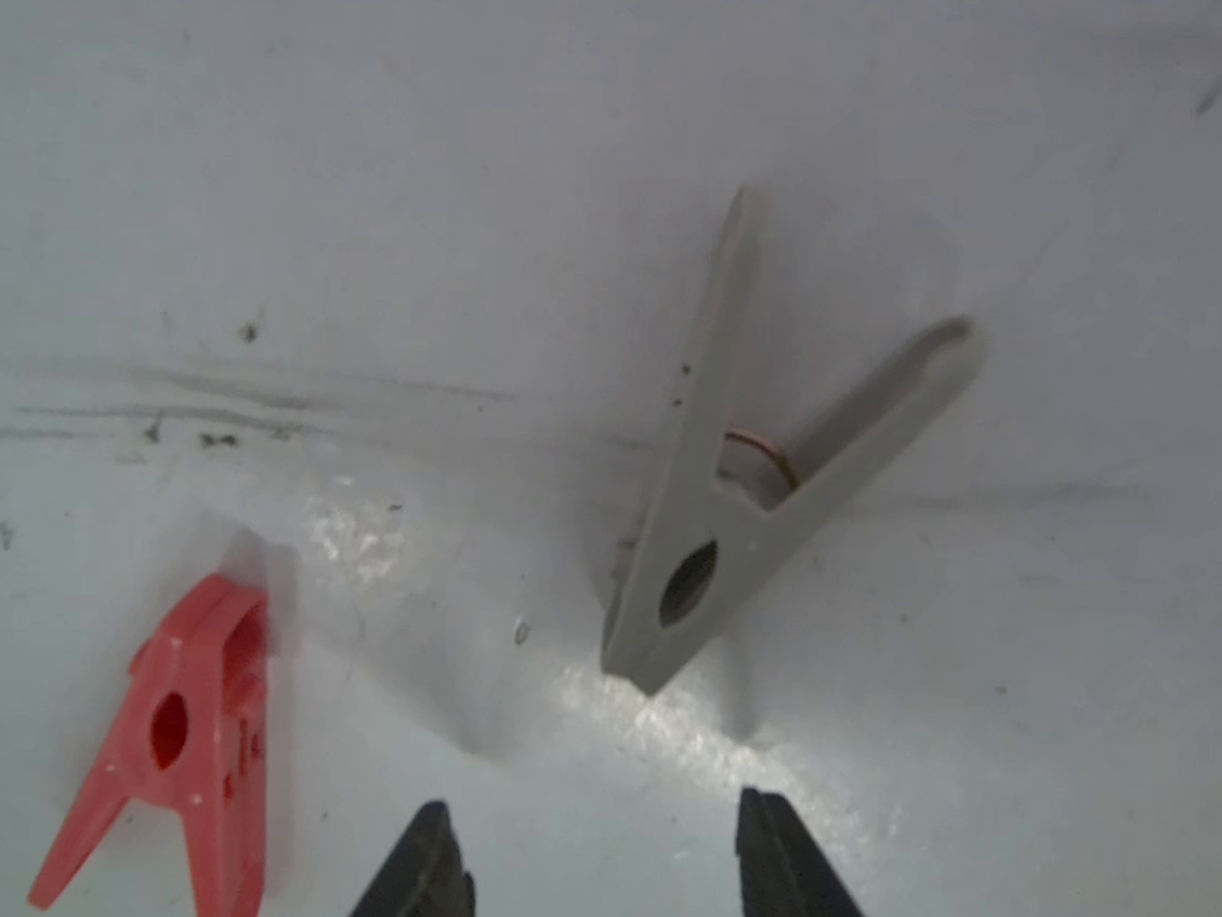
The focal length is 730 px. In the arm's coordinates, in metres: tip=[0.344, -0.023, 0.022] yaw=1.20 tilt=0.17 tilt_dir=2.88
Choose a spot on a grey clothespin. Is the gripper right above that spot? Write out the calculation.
Grey clothespin: at (736, 482)
Where the gripper would land: (575, 764)
Offset right in the picture ≈ 0.019 m
Offset up in the picture ≈ 0.043 m
Picture right, in the arm's axes = (cos(yaw), sin(yaw)) = (cos(1.20), sin(1.20)) = (0.362, 0.932)
Picture up, in the arm's axes = (-sin(yaw), cos(yaw)) = (-0.932, 0.362)
Move = offset right × picture right + offset up × picture up = 0.019 × (0.362, 0.932) + 0.043 × (-0.932, 0.362) = (-0.033, 0.033) m
New position = tip + move = (0.344, -0.023) + (-0.033, 0.033) = (0.311, 0.010) m
Length of the move = √((-0.033)² + 0.033²) = 0.047 m
Lined up (within 0.02 m)? 0.047 ≥ 0.02, so no
